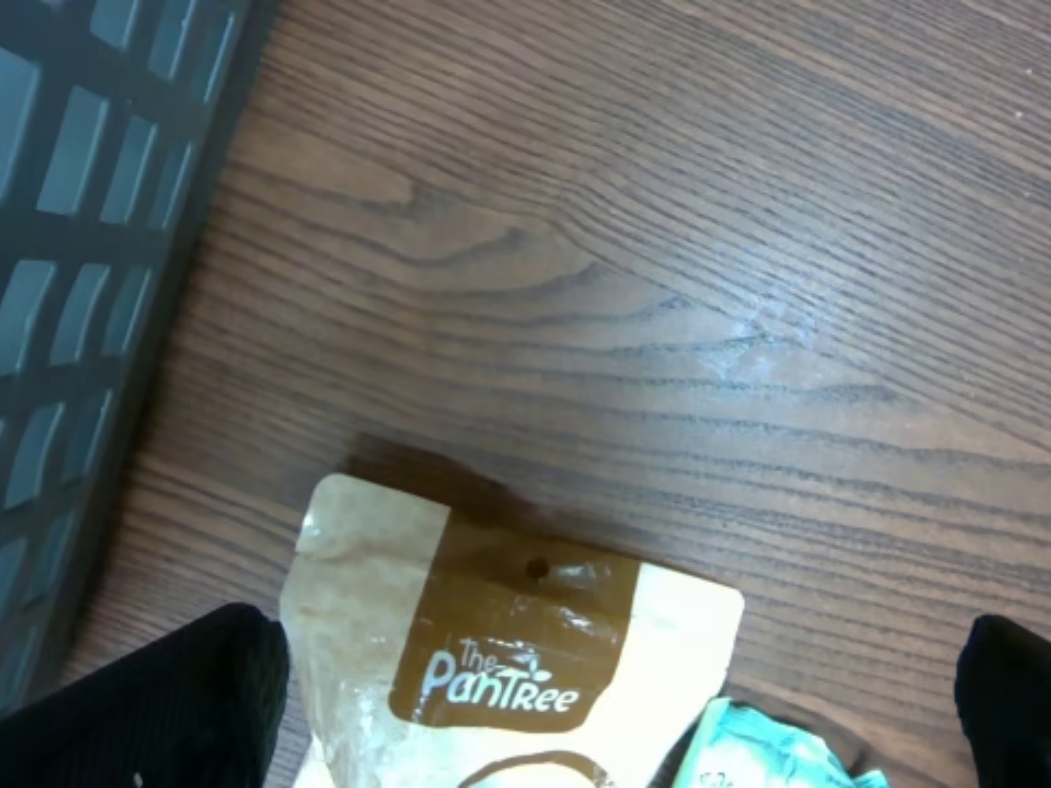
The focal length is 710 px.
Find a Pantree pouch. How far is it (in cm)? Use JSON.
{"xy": [511, 655], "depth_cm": 22.8}
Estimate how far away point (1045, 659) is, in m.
0.08
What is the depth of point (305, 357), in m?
0.25
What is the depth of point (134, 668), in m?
0.07
